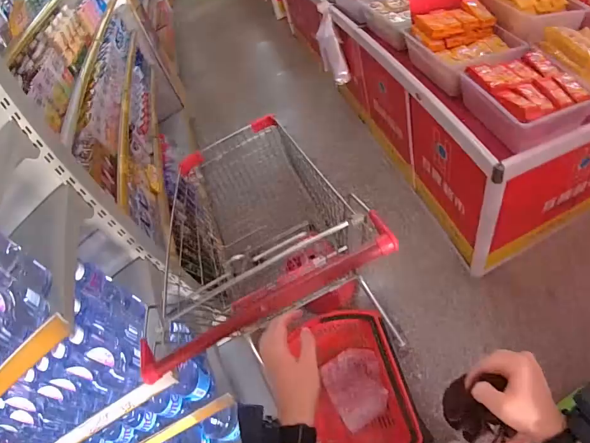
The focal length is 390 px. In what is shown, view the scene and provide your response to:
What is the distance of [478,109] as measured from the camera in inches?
37.28

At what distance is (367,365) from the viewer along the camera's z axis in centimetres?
131.8

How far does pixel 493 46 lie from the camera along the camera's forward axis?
101.2 centimetres

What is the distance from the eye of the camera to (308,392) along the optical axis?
399 mm

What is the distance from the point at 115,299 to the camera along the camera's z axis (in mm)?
802

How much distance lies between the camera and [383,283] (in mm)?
1520

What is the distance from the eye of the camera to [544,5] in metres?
0.943

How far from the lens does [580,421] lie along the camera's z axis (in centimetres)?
23.6

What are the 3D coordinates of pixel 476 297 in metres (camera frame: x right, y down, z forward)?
(0.682, 0.286, 1.344)

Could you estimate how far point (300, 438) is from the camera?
1.211ft
